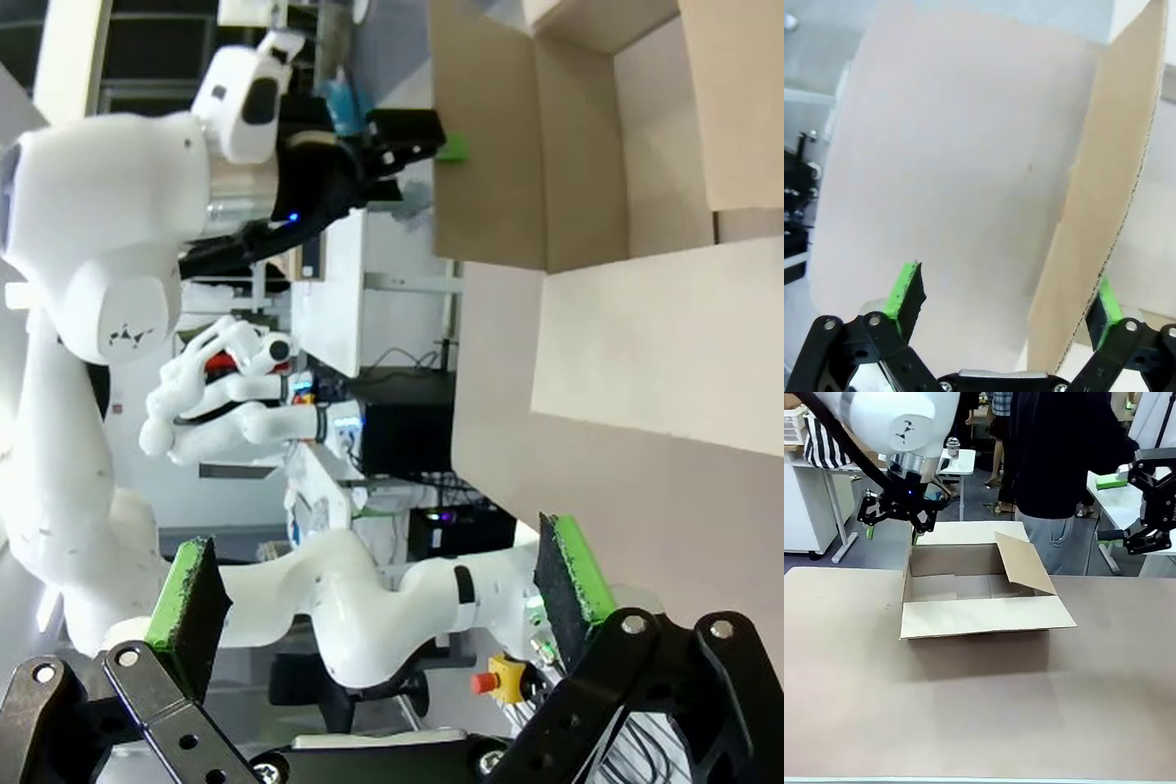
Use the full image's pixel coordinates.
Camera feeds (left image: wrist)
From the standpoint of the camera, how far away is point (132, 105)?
193.62 inches

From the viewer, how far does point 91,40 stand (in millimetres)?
4595

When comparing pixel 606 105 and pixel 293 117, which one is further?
pixel 606 105

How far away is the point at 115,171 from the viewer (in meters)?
0.307

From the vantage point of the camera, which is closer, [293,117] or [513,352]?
[293,117]

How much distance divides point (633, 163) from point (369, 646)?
61.9 cm

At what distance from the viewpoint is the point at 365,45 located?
13.136ft

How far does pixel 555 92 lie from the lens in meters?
0.507

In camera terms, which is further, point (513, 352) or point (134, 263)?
point (513, 352)

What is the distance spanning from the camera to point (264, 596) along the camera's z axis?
0.699 meters

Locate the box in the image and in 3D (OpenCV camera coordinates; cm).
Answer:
(550, 164), at (14.6, -20.8, 50.6)

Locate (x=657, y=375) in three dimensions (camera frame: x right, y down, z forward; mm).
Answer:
(185, -12, 386)

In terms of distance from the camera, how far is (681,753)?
57.3 cm

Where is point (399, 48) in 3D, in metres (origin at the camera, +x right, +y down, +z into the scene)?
(0.075, -2.176, 3.341)

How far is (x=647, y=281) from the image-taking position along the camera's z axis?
15.52 inches

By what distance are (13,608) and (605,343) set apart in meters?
3.986

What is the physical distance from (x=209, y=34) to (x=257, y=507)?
4.781 meters

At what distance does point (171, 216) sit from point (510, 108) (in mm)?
317
